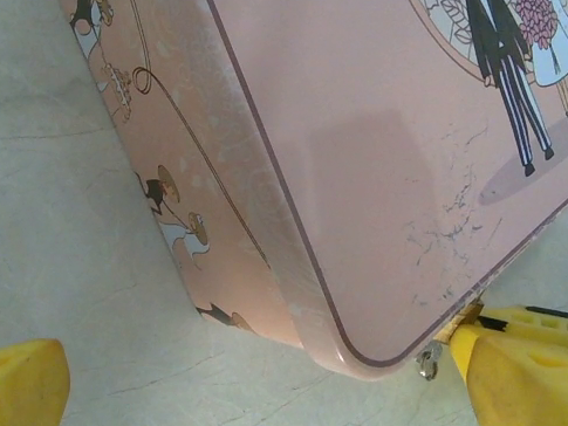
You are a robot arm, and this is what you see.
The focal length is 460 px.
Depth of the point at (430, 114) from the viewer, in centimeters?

around 12.6 cm

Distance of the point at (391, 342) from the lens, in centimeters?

around 11.1 cm

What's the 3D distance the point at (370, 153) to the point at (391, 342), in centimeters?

around 4.5 cm

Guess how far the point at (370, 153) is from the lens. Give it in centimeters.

around 11.2 cm

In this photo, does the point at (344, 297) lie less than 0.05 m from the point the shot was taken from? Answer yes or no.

no

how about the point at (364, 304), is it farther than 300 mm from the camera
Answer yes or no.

no

